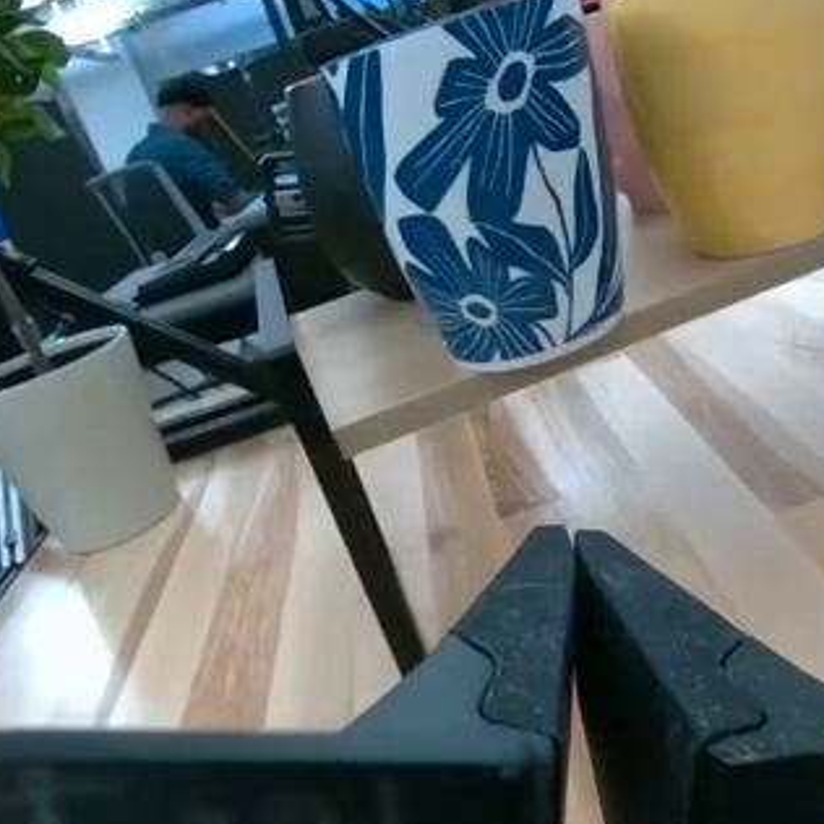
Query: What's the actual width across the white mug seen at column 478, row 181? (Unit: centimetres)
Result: Roughly 7.5 cm.
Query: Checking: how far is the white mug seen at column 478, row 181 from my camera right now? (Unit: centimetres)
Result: It's about 25.8 cm away.
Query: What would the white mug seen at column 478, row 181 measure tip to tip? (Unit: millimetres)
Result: 108 mm end to end.
